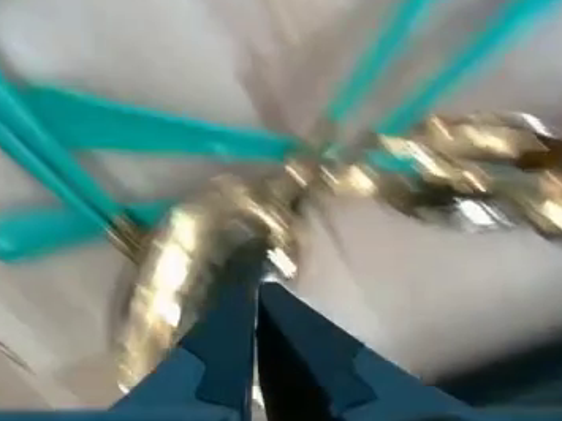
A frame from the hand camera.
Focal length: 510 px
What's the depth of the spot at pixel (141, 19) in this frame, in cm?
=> approx. 13.4 centimetres
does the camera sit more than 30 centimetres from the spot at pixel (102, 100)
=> no
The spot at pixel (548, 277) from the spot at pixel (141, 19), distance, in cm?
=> approx. 14.8 centimetres
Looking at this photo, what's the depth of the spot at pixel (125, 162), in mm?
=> approx. 151 millimetres
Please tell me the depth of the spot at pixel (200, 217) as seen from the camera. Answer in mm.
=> approx. 140 millimetres
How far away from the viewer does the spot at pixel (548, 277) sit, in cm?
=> approx. 17.8 centimetres
